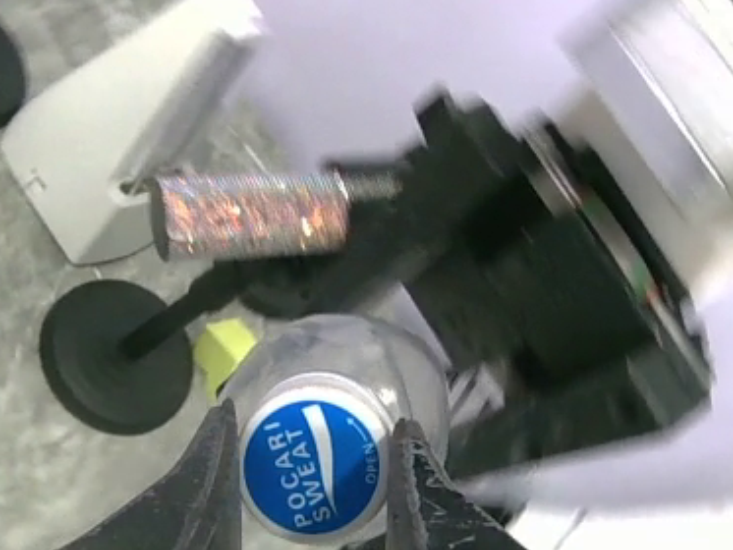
depth of the point at (566, 274)
In centimeters, please. Number only.
Answer: 19.8
What is the Euclidean distance between the point at (79, 464) and the point at (181, 54) (centimeters)? Number only.
Answer: 25.6
I'm trying to figure out if the point at (79, 464) or the point at (207, 464) is closer to the camera. Which?
Answer: point at (207, 464)
Please tell me the depth of the point at (181, 54) as seen from the camera. In centimeters, please. Number only.
Answer: 44.1
